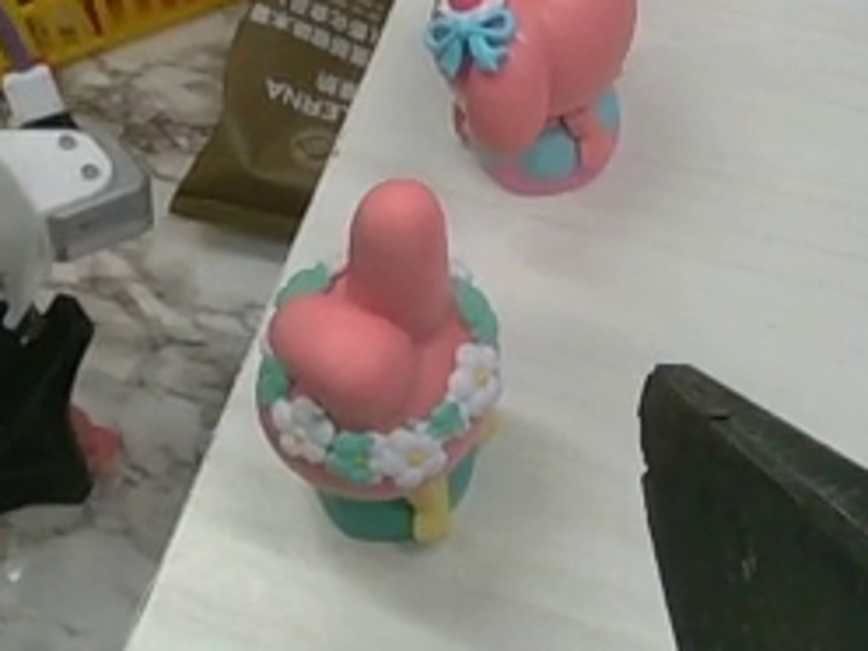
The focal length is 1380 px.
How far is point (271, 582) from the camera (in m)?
0.258
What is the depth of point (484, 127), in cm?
25.8
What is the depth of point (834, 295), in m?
0.273
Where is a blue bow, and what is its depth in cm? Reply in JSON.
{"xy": [463, 40], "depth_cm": 25.5}
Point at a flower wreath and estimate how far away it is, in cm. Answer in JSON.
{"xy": [400, 460], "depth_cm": 21.9}
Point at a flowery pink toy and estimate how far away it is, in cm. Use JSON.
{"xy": [533, 29], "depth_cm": 25.2}
